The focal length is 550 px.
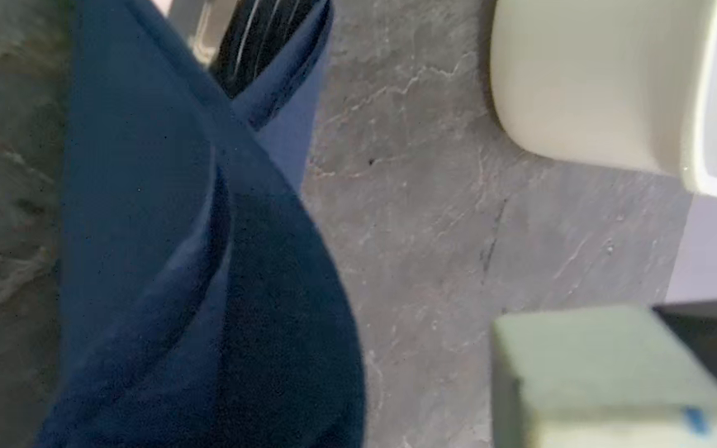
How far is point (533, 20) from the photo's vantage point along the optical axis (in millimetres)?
220

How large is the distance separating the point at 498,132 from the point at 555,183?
2.74 inches

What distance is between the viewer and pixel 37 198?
9.8 centimetres

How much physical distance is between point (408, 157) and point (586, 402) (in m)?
0.136

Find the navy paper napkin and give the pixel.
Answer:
(195, 354)

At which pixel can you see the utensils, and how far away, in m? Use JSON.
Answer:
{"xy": [213, 19], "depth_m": 0.122}

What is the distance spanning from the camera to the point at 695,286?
569mm

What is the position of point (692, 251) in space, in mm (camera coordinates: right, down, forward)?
(266, 29, 567)

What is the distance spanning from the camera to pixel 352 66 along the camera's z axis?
0.171 m

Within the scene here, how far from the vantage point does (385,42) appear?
0.182 meters

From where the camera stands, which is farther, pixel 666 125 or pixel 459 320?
pixel 459 320

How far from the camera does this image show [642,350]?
81mm

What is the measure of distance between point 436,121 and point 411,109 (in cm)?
1.6

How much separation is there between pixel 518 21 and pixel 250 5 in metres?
0.120

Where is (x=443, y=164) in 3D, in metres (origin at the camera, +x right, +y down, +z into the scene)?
(0.027, -0.018, 0.221)

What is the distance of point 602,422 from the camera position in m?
0.069

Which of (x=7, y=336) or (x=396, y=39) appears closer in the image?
(x=7, y=336)

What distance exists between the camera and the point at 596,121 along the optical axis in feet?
0.710
